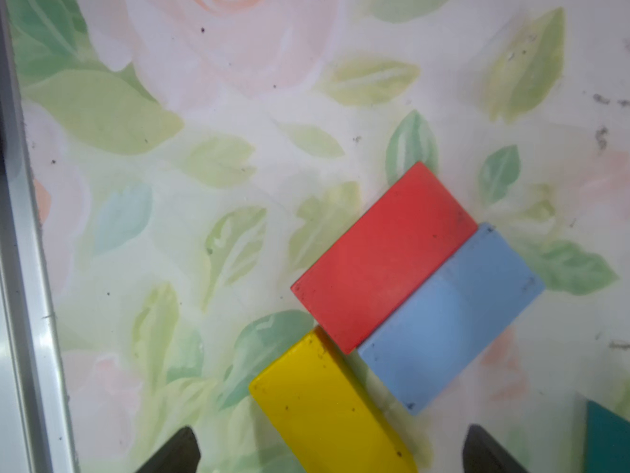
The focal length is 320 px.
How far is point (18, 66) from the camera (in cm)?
13.0
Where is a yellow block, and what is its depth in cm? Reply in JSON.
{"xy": [354, 457], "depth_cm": 10.8}
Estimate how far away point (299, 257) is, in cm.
12.3
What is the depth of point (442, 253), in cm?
10.5
